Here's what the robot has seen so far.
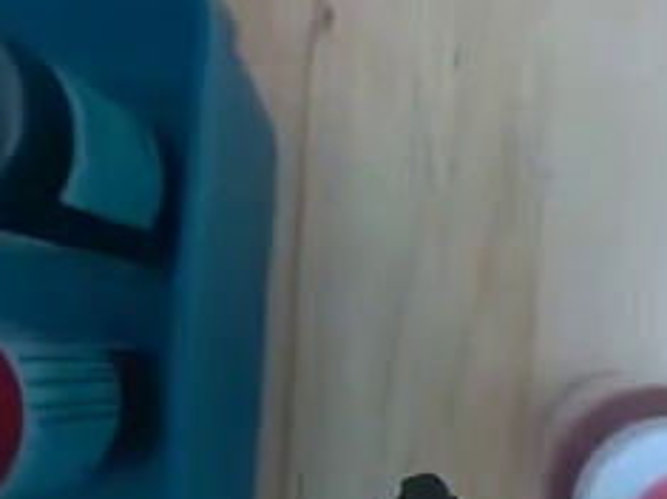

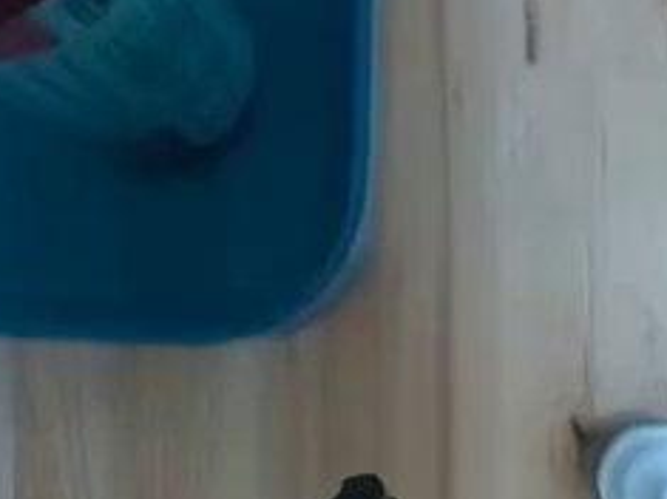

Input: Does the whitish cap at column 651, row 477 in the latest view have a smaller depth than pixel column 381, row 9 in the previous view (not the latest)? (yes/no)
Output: Yes.
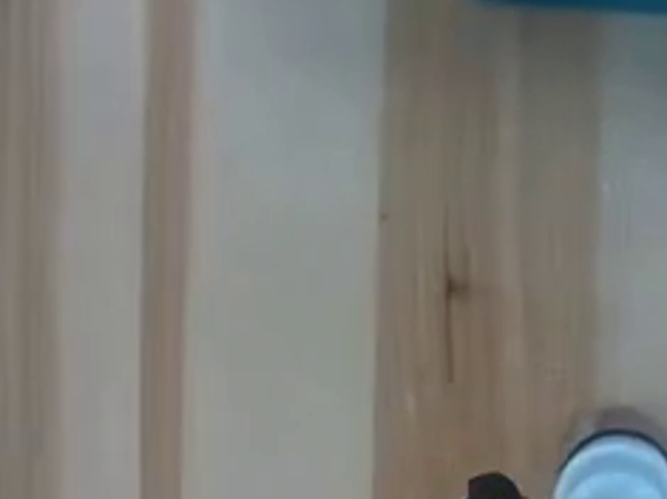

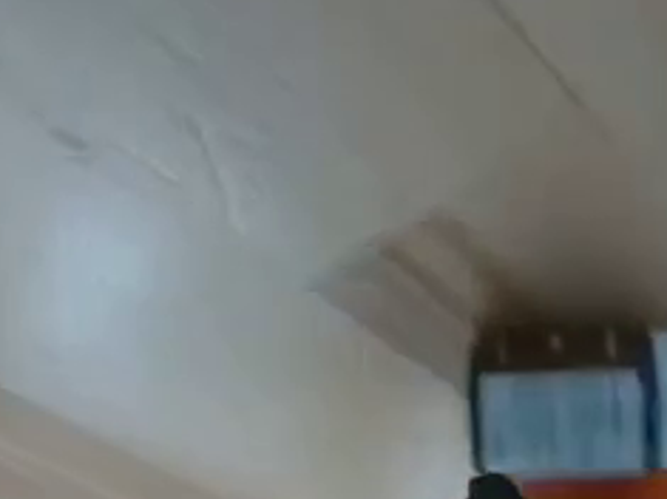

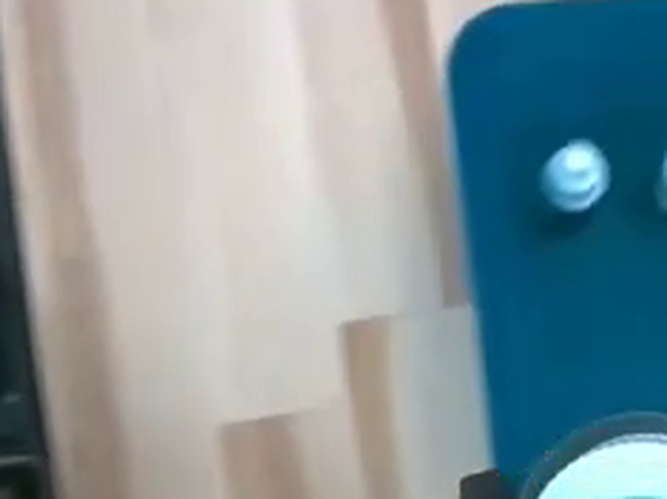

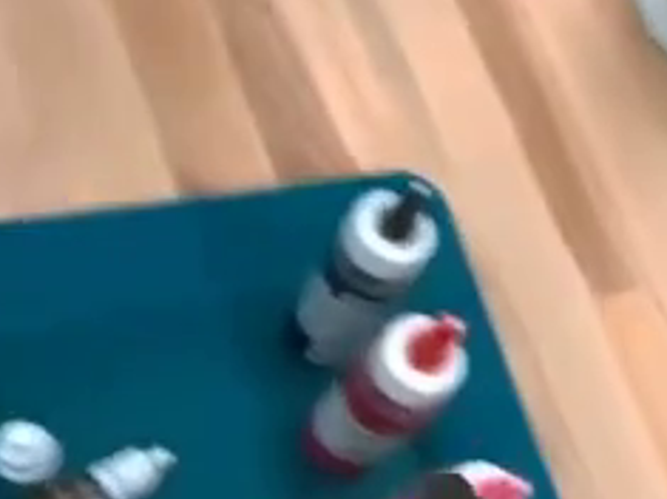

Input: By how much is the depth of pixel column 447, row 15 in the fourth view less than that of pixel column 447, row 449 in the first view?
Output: 12 cm.
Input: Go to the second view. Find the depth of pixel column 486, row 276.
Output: 17 cm.
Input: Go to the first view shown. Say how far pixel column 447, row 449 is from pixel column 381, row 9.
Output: 10 cm.
